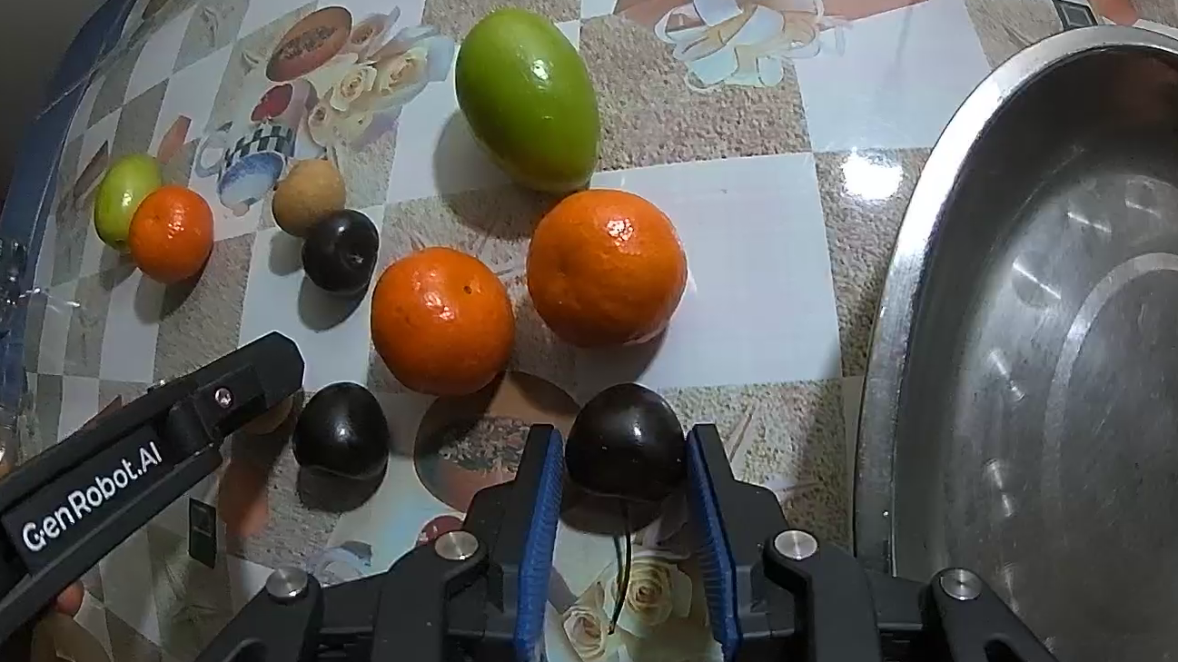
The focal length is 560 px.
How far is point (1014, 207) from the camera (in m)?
0.119
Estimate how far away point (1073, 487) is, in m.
0.104
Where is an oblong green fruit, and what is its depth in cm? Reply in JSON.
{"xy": [526, 93], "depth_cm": 13.1}
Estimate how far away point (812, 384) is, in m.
0.129
